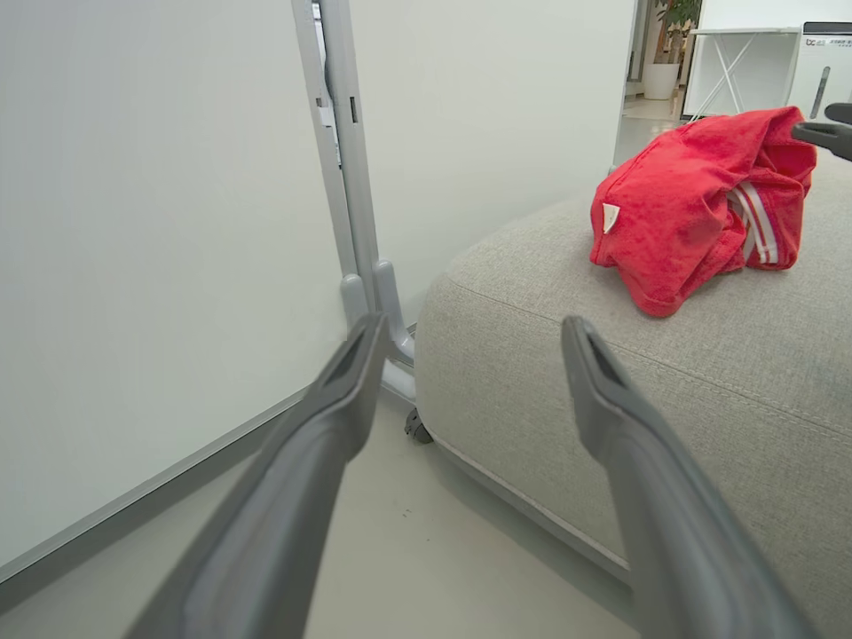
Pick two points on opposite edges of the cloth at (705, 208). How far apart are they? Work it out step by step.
Physical span ≈ 20.4 cm
Opposite edges: (590, 254), (814, 165)
Span in the image = √((814 - 590)² + (254 - 165)²) = 241 px
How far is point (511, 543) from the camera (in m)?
0.548
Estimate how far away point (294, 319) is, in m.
0.653
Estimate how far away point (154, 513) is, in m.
0.591
